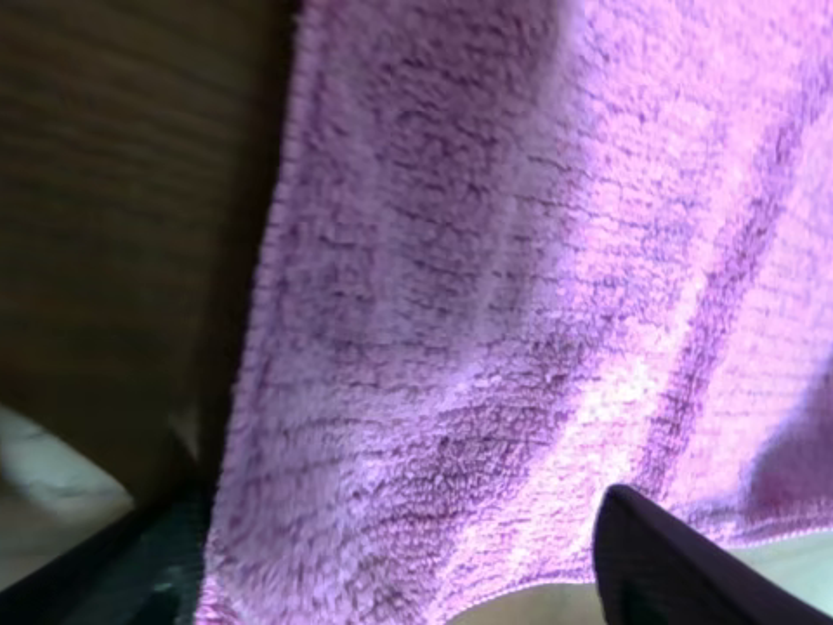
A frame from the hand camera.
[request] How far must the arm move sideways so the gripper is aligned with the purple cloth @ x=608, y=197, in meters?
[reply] 0.05 meters right
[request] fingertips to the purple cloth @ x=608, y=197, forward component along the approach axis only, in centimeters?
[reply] Approx. 5 centimeters
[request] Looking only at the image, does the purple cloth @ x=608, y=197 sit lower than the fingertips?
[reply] No
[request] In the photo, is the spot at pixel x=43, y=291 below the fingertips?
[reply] No
